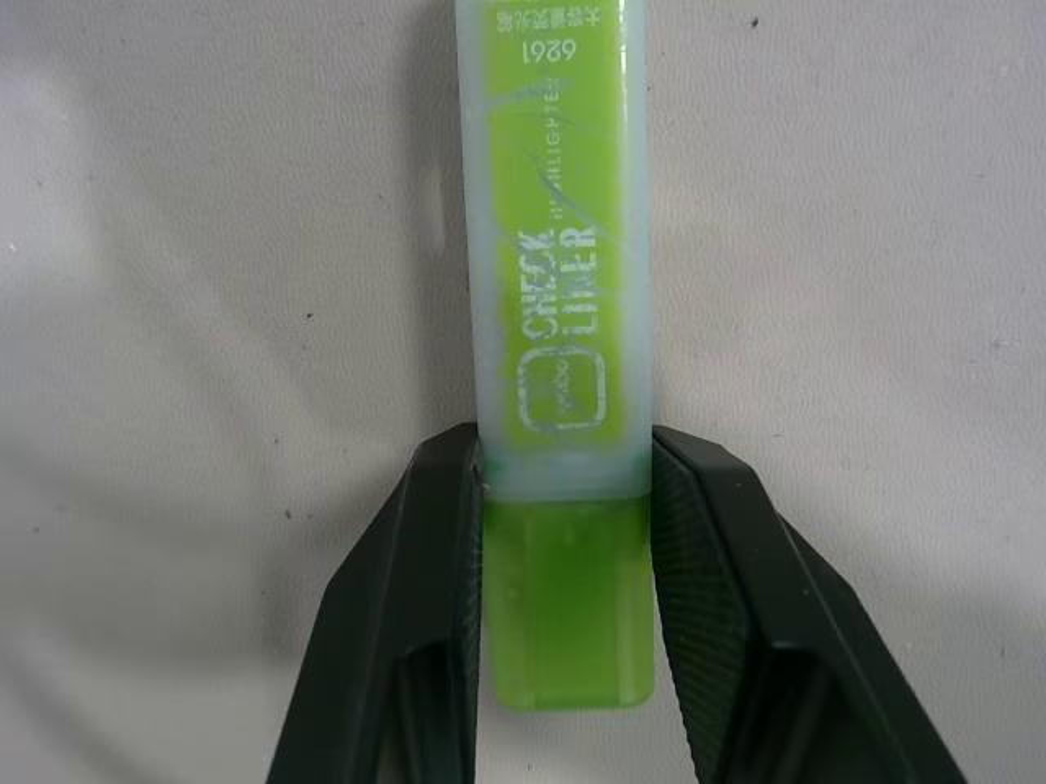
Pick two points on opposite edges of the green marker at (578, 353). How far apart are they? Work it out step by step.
Real size ≈ 2.5 cm
Edges: (475, 355), (650, 352)
Size in the image = √((650 - 475)² + (355 - 352)²) = 175 px
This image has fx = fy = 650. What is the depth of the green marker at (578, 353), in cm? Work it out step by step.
Depth = focal length · real size / size in the image = 650 · 2.5 / 175 = 9.3 cm
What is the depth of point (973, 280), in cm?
9.9
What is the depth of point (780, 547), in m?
0.069
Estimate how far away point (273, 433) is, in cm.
11.1
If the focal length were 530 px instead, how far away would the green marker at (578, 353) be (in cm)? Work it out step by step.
Depth = focal length · real size / size in the image = 530 · 2.5 / 175 = 7.6 cm
